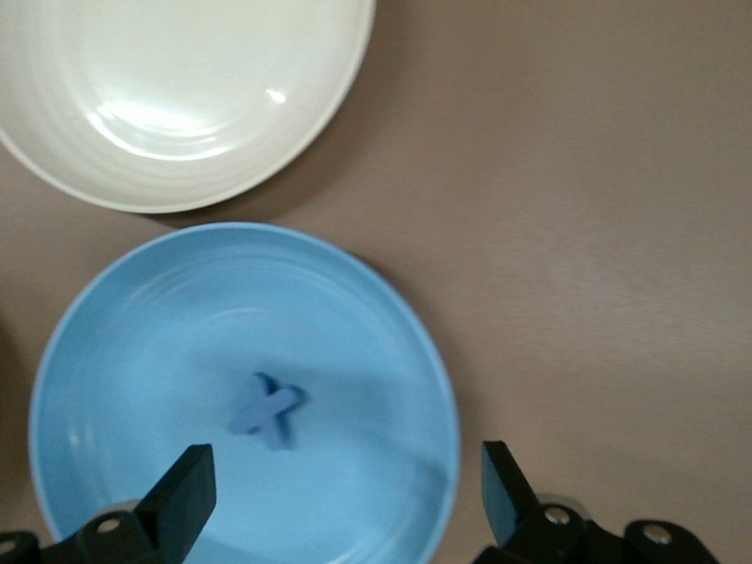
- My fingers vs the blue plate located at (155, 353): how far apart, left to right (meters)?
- Probably 0.098 m left.
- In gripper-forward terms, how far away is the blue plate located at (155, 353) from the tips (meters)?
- Around 0.061 m forward.
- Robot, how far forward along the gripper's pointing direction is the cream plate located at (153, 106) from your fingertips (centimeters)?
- 7.7 cm more.
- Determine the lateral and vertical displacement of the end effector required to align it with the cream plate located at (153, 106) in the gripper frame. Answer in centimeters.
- It's 10.0 cm left and 14.0 cm up.
